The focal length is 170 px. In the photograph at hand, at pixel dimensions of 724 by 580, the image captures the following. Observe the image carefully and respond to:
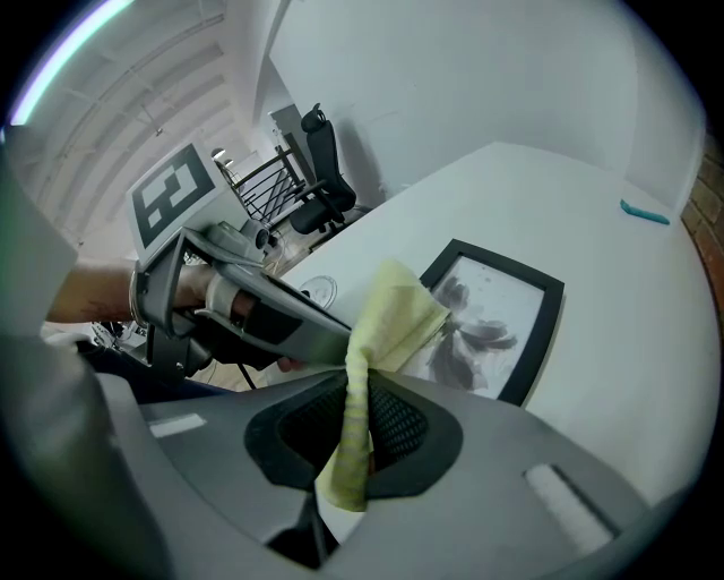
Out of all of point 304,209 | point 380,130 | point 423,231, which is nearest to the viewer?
point 423,231

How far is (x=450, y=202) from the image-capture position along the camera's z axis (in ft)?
0.730

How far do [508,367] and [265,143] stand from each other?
4.859m

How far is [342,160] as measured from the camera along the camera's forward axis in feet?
4.888

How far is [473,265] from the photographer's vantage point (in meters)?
0.139

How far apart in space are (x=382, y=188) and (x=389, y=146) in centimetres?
39.3

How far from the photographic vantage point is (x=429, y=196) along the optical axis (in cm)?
25.2

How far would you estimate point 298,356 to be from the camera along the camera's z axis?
9.9cm

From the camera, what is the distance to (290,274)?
255mm

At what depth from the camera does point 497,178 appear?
8.80 inches

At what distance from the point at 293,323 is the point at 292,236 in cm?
253.2

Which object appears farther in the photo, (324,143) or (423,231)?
(324,143)

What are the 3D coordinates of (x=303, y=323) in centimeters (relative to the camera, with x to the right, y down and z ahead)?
(-3.3, 2.2, 9.5)

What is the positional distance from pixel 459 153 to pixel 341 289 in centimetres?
91.5

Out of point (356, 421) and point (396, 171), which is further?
point (396, 171)

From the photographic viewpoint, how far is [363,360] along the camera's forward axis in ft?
0.328

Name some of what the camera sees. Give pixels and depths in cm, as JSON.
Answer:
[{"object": "cloth", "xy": [391, 324], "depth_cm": 11.8}]

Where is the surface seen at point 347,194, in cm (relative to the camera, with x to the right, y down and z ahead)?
(-9.8, -73.2, 126.5)
